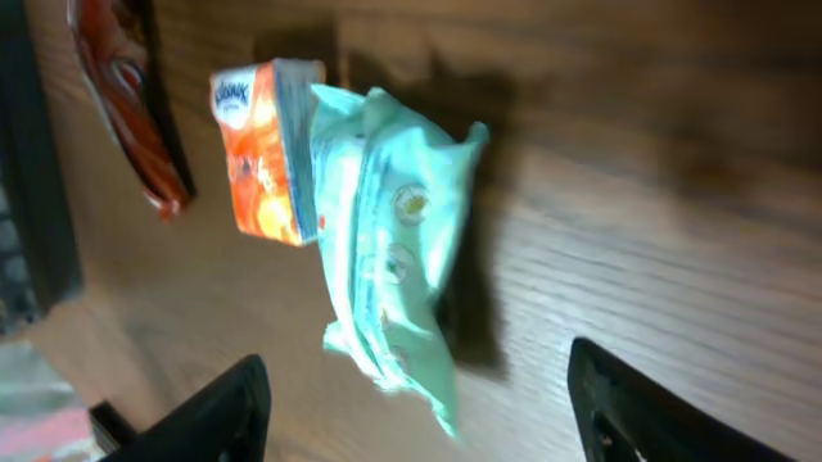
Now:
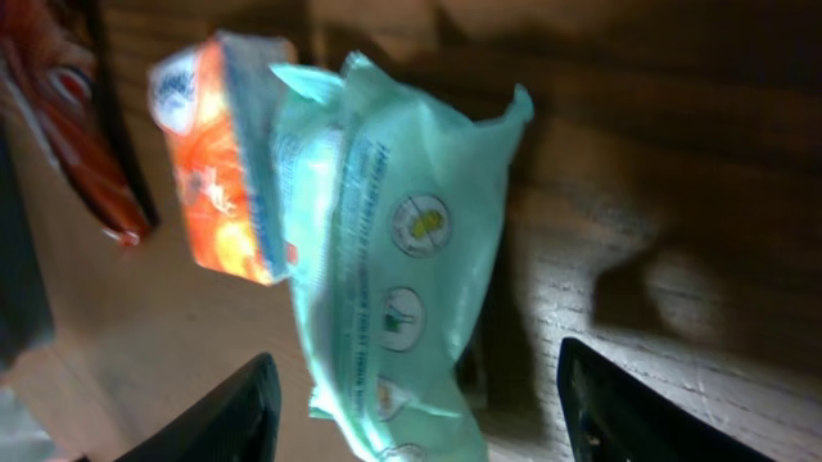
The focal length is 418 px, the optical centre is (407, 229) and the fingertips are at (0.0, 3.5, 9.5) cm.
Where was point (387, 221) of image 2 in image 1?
[391, 201]
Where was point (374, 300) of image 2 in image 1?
[380, 252]
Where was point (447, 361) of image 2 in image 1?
[427, 295]
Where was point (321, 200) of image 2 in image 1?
[347, 187]
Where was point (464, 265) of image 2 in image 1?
[440, 232]
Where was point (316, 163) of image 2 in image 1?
[345, 161]
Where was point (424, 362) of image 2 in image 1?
[411, 294]
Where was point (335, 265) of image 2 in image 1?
[355, 229]
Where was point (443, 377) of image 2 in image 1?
[423, 307]
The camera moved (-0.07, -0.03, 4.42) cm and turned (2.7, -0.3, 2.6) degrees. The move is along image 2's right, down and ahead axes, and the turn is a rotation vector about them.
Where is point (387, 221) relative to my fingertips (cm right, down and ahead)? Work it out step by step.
Match in image 1: (391, 201)
Lens distortion: small
Without the rotation = (391, 201) rotated by (-2.7, 0.3, -2.6) degrees = (392, 221)
Shift in x = 392 - 387 = 5 px, too small to triangulate
Depth ≈ 8.2 cm
Right of the camera = (x - centre x) · depth / focal length = (387 - 407) · 8.2 / 418 = -0.4 cm
Down from the camera = (y - centre y) · depth / focal length = (221 - 229) · 8.2 / 418 = -0.2 cm
From the fingertips = (right, down, depth) - fingertips = (-0.4, -0.2, 8.2) - (0.0, 3.5, 9.5) = (-0.4, -3.7, -1.3) cm
Would closing now pinch that exact spot? no
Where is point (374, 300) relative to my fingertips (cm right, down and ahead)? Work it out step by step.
Match in image 1: (380, 252)
Lens distortion: small
Without the rotation = (380, 252) rotated by (-2.7, 0.3, -2.6) degrees = (384, 273)
Shift in y = 273 - 300 = -27 px
Pixels from centre = 273 - 229 = 44 px
Depth = (focal length · move down - pixels from centre · move ahead) / shift = (418 · (-0.03) - 44 · 4.42) / (-27) = (-12.54 - 194.48) / (-27) = -207.02 / (-27) = 7.7 cm
Right of the camera = (x - centre x) · depth / focal length = (374 - 407) · 7.7 / 418 = -0.6 cm
Down from the camera = (y - centre y) · depth / focal length = (300 - 229) · 7.7 / 418 = 1.3 cm
From the fingertips = (right, down, depth) - fingertips = (-0.6, 1.3, 7.7) - (0.0, 3.5, 9.5) = (-0.6, -2.2, -1.8) cm
Would closing now pinch that exact spot? no
